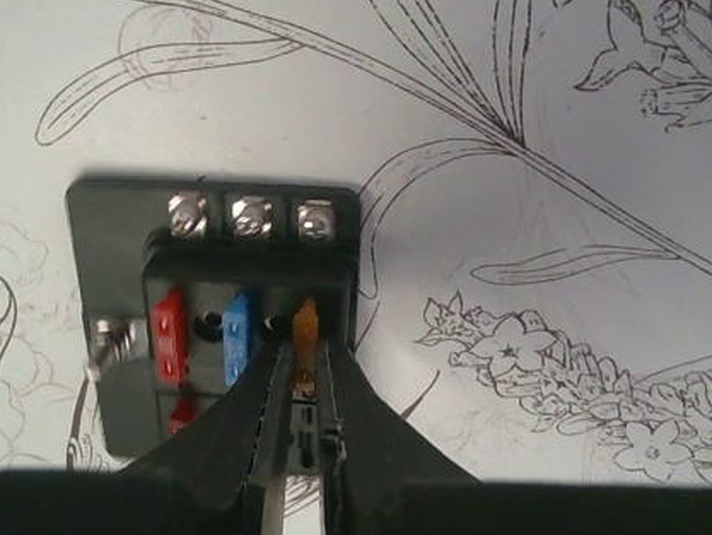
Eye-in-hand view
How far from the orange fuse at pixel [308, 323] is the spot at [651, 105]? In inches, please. ~3.4 in
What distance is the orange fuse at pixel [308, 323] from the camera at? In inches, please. ~5.9 in
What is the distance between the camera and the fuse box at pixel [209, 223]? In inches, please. ~6.2 in
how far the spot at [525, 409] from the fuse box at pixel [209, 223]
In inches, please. ~3.8 in
